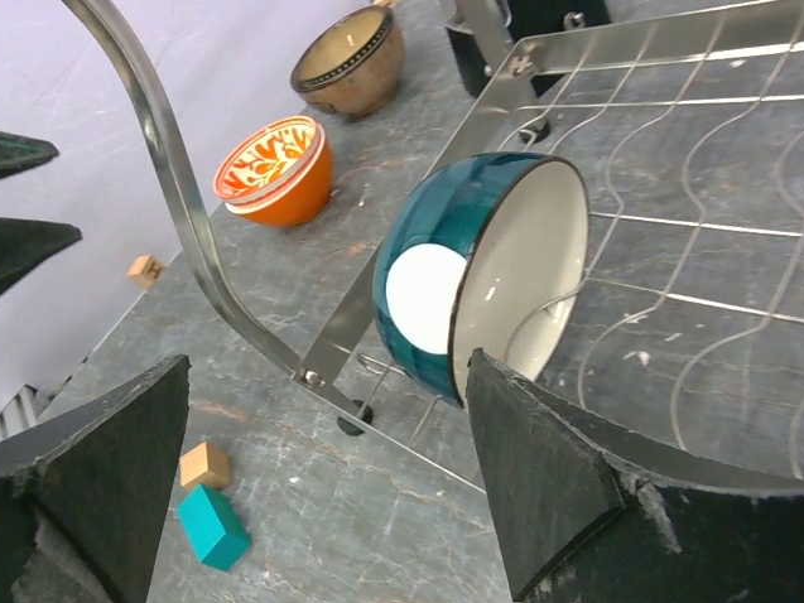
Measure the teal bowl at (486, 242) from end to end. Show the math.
Physical size ≈ 9.8 cm
Opposite edges: (438, 393), (516, 153)
Size in the image = √((516 − 438)² + (393 − 153)²) = 252 px
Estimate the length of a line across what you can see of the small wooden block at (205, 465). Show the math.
Physical size ≈ 2.8 cm
Opposite edges: (205, 443), (205, 485)
Size in the image = 485 − 443 = 42 px
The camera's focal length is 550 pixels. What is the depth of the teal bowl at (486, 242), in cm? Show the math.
Depth = focal length × physical size / size in the image = 550 × 9.8 / 252 = 21.4 cm
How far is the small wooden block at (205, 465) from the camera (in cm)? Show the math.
Depth = focal length × physical size / size in the image = 550 × 2.8 / 42 = 36.7 cm
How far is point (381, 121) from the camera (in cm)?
56.5
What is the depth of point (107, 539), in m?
0.094
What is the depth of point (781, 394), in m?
0.237
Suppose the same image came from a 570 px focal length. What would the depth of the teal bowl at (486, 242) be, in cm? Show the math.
Depth = focal length × physical size / size in the image = 570 × 9.8 / 252 = 22.2 cm
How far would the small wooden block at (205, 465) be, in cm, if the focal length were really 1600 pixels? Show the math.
Depth = focal length × physical size / size in the image = 1600 × 2.8 / 42 = 106.7 cm
